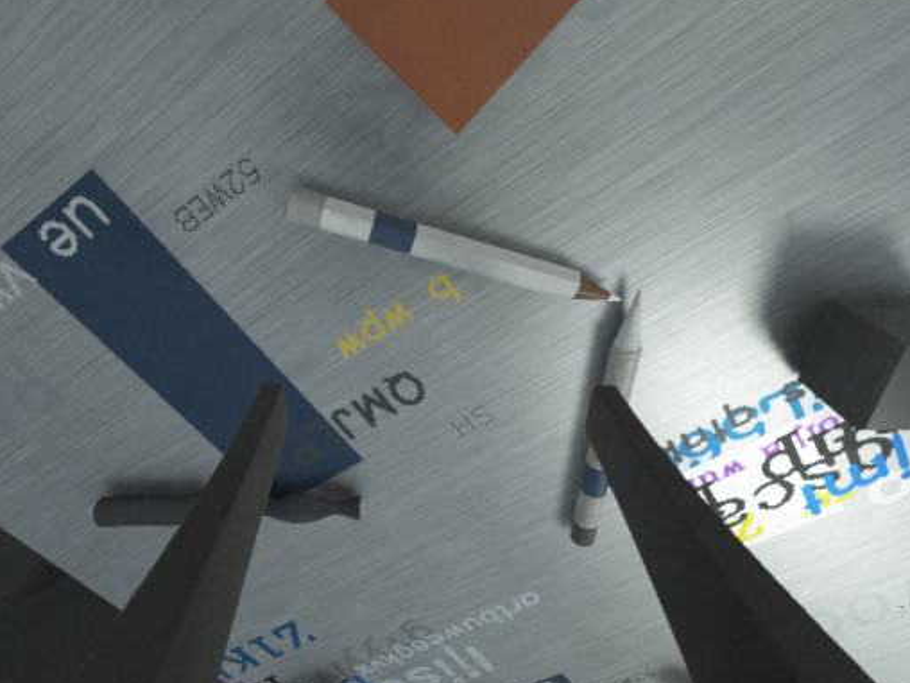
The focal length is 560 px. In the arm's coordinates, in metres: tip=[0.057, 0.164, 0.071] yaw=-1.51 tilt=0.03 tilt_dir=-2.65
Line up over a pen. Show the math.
Pen: pixel (622, 377)
Going straight down, the gripper lands at: (429, 339)
Offset right in the picture ≈ 0.065 m
Offset up in the picture ≈ -0.009 m
Picture right, in the arm's axes = (cos(yaw), sin(yaw)) = (cos(-1.51), sin(-1.51)) = (0.061, -0.998)
Picture up, in the arm's axes = (-sin(yaw), cos(yaw)) = (0.998, 0.061)
Move = offset right · picture right + offset up · picture up = 0.065 · (0.061, -0.998) + (-0.009) · (0.998, 0.061) = (-0.005, -0.065) m
New position = tip + move = (0.057, 0.164) + (-0.005, -0.065) = (0.052, 0.099) m
Length of the move = √((-0.005)² + (-0.065)²) = 0.065 m
Lined up before moving (within 0.02 m)? 0.065 ≥ 0.02, so no
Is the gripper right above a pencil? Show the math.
Pencil: pixel (439, 246)
Going straight down, the gripper lands at: (429, 339)
Offset right in the picture ≈ 0.001 m
Offset up in the picture ≈ 0.036 m
Picture right, in the arm's axes = (cos(yaw), sin(yaw)) = (cos(-1.51), sin(-1.51)) = (0.061, -0.998)
Picture up, in the arm's axes = (-sin(yaw), cos(yaw)) = (0.998, 0.061)
Move = offset right · picture right + offset up · picture up = 0.001 · (0.061, -0.998) + 0.036 · (0.998, 0.061) = (0.036, 0.001) m
New position = tip + move = (0.057, 0.164) + (0.036, 0.001) = (0.093, 0.165) m
Length of the move = √(0.036² + 0.001²) = 0.036 m
Lined up (within 0.02 m)? 0.036 ≥ 0.02, so no
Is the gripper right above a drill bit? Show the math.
Drill bit: pixel (181, 502)
Going straight down, the gripper lands at: (429, 339)
Offset right in the picture ≈ -0.095 m
Offset up in the picture ≈ -0.067 m
Picture right, in the arm's axes = (cos(yaw), sin(yaw)) = (cos(-1.51), sin(-1.51)) = (0.061, -0.998)
Picture up, in the arm's axes = (-sin(yaw), cos(yaw)) = (0.998, 0.061)
Move = offset right · picture right + offset up · picture up = -0.095 · (0.061, -0.998) + (-0.067) · (0.998, 0.061) = (-0.073, 0.091) m
New position = tip + move = (0.057, 0.164) + (-0.073, 0.091) = (-0.016, 0.255) m
Length of the move = √((-0.073)² + 0.091²) = 0.117 m
Lined up (within 0.02 m)? 0.117 ≥ 0.02, so no
